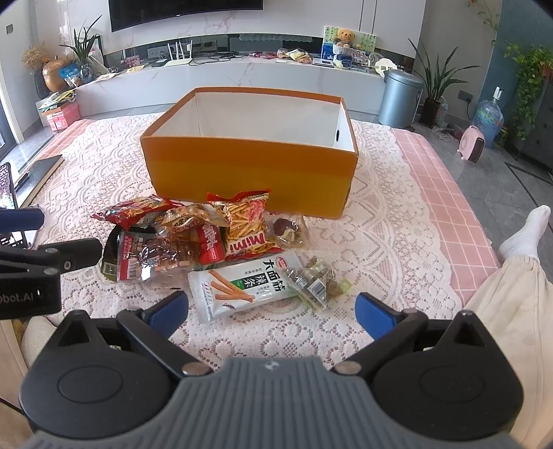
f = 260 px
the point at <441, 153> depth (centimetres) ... 138
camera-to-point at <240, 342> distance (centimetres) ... 25
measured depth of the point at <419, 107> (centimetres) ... 164
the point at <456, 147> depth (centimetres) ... 149
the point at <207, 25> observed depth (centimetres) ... 139
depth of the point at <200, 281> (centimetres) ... 28
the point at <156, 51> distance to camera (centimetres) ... 151
